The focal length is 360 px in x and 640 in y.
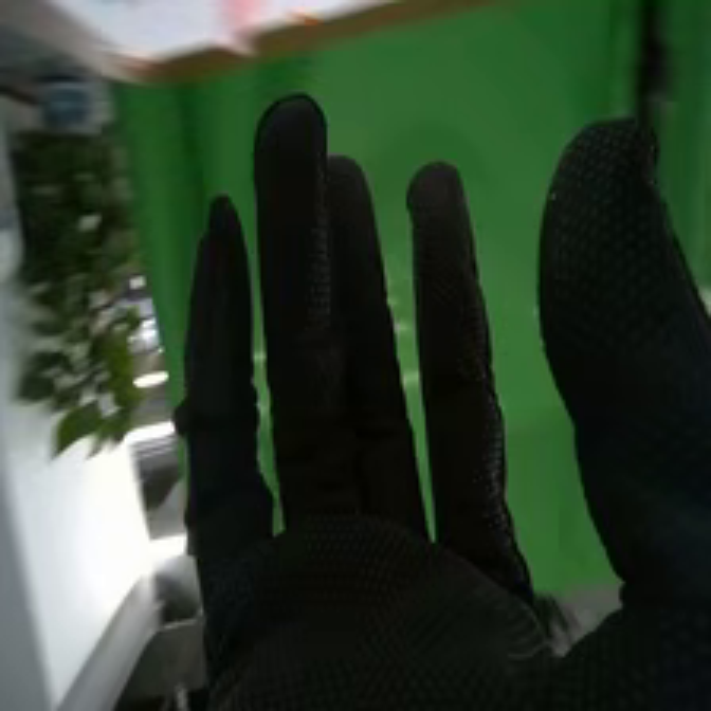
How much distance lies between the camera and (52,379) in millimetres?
2496

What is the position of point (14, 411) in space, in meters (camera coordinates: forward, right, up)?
(2.401, -2.327, -0.220)

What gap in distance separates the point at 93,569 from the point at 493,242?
3.409m

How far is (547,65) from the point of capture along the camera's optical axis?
1146 mm

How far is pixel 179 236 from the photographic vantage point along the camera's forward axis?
3.970 ft

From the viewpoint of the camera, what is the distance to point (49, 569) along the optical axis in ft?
8.562

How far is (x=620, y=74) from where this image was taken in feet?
3.802

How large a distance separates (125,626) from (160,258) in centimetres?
293.3

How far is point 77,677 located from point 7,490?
3.388 ft

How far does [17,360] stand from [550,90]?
324.0 cm

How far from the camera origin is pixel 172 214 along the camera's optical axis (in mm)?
1194

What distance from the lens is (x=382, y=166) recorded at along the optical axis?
3.932 feet

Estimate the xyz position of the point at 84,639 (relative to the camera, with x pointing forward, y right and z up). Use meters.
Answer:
(2.859, -2.213, -1.298)

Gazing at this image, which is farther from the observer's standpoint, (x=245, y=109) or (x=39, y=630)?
(x=39, y=630)

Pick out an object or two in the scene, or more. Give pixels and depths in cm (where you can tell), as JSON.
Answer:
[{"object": "green cloth", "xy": [474, 96], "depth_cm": 115.3}, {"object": "leafy plant", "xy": [80, 303]}]

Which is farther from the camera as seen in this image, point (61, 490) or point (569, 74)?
point (61, 490)

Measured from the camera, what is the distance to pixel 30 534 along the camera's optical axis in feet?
8.161
